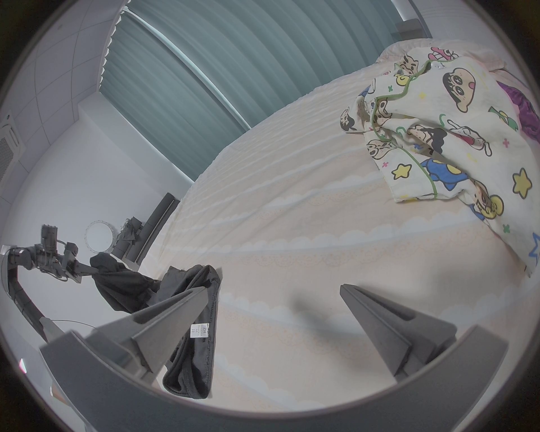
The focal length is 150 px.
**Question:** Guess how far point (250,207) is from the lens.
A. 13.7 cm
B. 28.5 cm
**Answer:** B.

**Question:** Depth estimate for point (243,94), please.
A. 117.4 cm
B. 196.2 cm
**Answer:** A.

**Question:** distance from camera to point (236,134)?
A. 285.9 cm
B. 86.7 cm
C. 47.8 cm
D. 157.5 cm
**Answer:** D.

